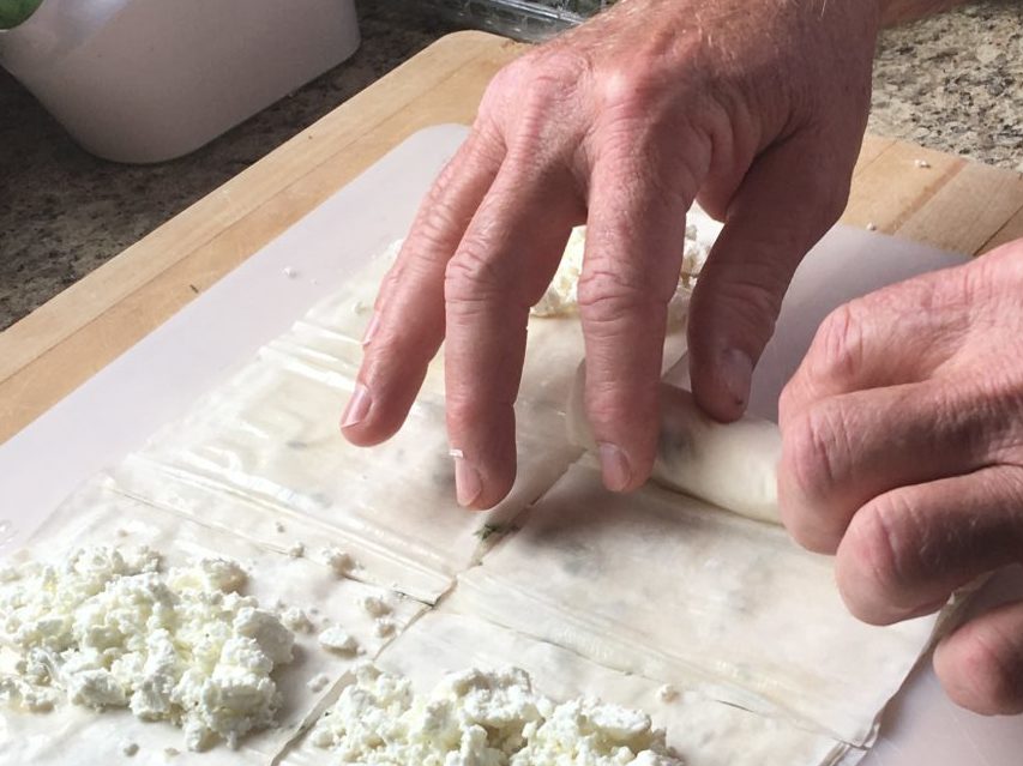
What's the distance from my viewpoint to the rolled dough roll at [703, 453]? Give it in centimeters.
51.6 cm
